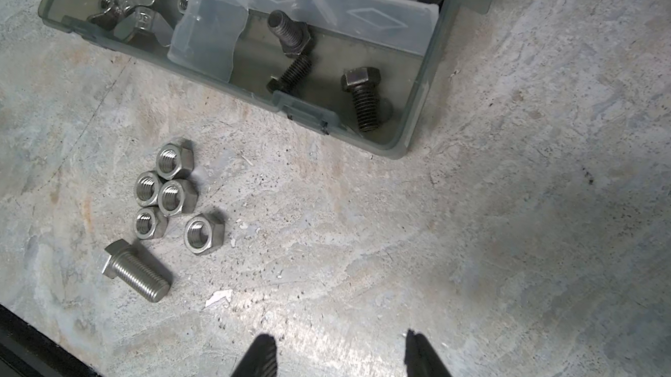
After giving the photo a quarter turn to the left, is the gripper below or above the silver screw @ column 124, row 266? above
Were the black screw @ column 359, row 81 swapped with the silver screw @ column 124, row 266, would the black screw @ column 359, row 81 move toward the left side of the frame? yes
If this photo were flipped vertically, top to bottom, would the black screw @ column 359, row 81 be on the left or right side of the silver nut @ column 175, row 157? right
